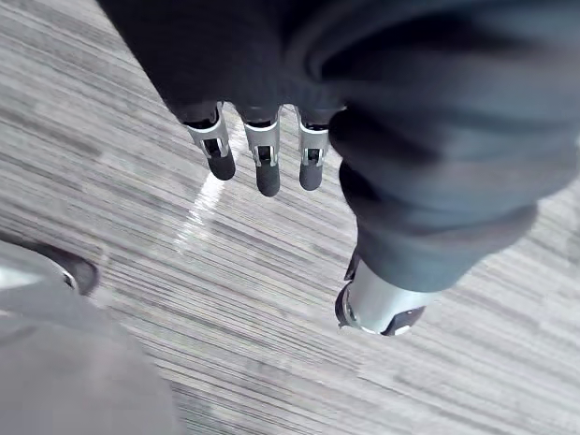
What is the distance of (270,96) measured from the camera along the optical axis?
3.33 inches

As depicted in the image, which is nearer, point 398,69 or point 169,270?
point 398,69

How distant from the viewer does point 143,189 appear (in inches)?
21.91

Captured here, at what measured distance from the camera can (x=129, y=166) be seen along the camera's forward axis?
0.55m

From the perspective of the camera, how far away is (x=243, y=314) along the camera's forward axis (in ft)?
1.92

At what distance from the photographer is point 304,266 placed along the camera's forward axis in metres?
0.61

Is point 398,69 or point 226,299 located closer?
point 398,69

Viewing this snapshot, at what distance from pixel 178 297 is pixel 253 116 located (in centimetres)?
51.1

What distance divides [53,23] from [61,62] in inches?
3.03

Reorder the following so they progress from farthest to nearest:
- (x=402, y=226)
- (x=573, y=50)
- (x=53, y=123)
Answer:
(x=53, y=123) → (x=402, y=226) → (x=573, y=50)

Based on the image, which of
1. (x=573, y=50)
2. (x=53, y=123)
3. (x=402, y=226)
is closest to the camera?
(x=573, y=50)

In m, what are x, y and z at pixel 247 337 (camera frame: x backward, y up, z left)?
(-0.585, -0.251, 0.088)

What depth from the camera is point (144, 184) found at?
1.829 feet

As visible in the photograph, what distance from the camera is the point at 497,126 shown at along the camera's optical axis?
46 millimetres

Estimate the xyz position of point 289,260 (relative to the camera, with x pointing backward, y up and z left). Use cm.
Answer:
(-60.3, -9.4, 0.0)

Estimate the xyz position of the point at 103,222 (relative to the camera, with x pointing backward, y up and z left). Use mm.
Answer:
(-537, -9, 347)

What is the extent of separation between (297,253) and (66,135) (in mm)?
491

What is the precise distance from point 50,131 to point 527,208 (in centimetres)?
69.6

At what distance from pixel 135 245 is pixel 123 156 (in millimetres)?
171

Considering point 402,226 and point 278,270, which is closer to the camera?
point 402,226

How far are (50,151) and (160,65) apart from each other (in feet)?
2.00

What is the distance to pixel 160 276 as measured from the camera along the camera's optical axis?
0.55 metres

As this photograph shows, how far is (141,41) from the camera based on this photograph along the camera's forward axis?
0.234 ft
